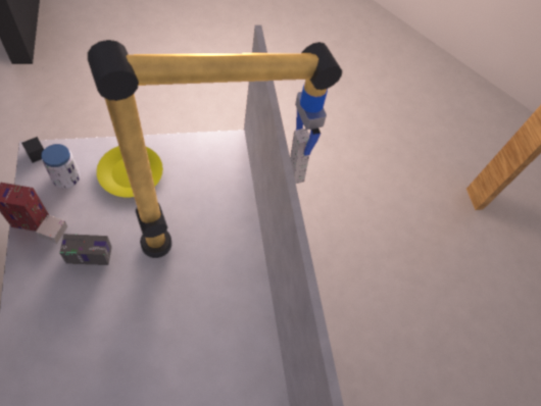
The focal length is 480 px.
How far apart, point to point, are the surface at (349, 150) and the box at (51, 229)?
That's roughly 1.65 m.

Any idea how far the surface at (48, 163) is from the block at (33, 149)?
Roughly 0.16 m.

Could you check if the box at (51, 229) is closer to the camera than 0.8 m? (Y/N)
N.

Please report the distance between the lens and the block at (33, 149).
That's 1.56 m.

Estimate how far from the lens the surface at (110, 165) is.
I'd estimate 1.62 m.

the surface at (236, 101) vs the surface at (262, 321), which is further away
The surface at (236, 101), by depth.

